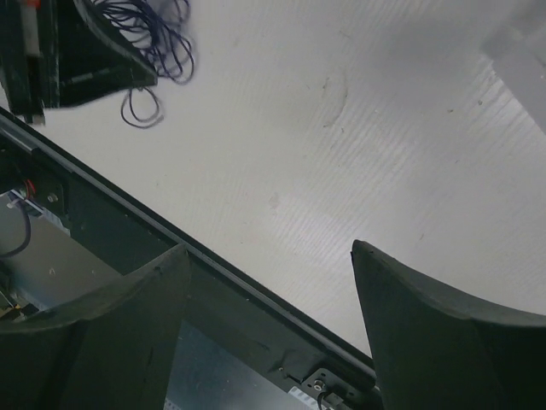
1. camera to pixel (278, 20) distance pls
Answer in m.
0.233
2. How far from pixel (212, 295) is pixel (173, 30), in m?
0.309
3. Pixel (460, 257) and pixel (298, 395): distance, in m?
0.327
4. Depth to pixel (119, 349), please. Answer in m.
0.081
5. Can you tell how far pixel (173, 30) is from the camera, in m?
0.271
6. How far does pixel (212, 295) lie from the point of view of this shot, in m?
0.437
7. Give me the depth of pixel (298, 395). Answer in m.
0.471
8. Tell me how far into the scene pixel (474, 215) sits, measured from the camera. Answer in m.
0.243
